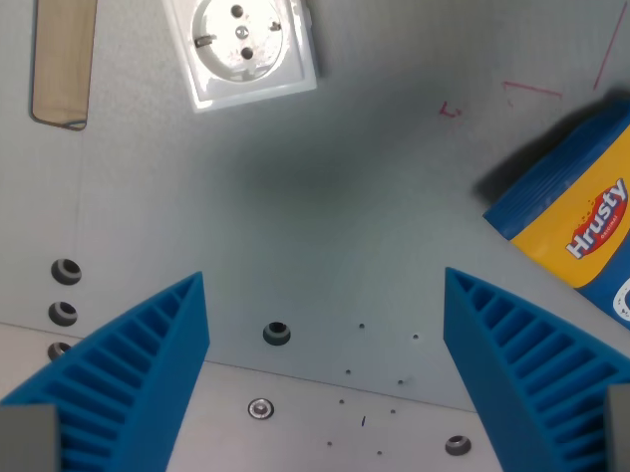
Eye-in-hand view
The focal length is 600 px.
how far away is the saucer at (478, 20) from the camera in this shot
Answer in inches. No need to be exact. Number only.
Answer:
not in frame
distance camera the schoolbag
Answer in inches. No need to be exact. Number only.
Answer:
no schoolbag in this image
Is a white wall socket in the frame?
Answer:
yep
Estimate the real-world distance between point (311, 134) and point (537, 189). Answer in inches. No need to be exact. Number only.
Answer:
5
Guess how far the wooden strip is from the lens. Answer in inches. No need to be exact. Number only.
Answer:
13
What's the distance from my viewpoint to point (2, 153) (inches)? No need to be exact. Number only.
Answer:
14
What distance is the bolt at (260, 407) from the camera at (inches)? No need to be exact. Number only.
Answer:
16
